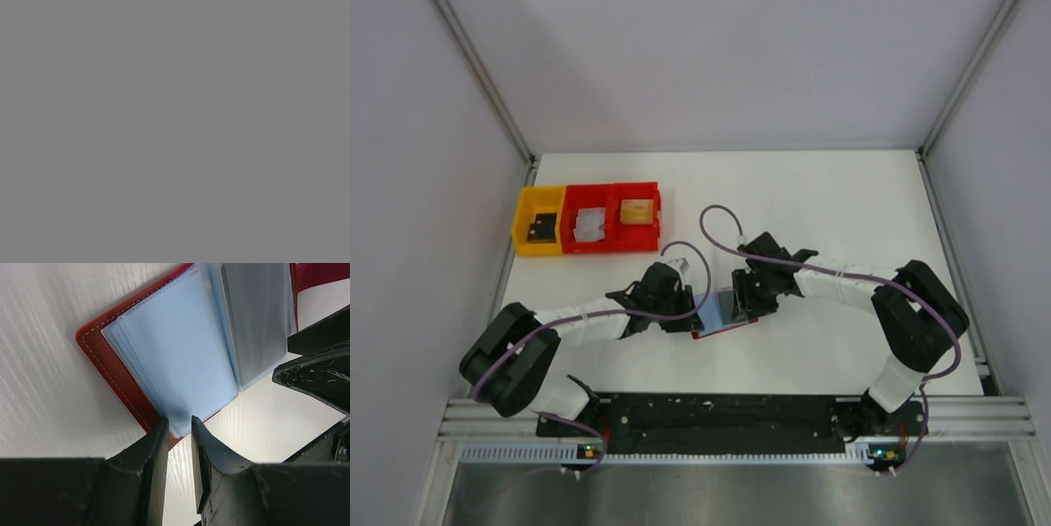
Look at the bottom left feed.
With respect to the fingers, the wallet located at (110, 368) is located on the left.
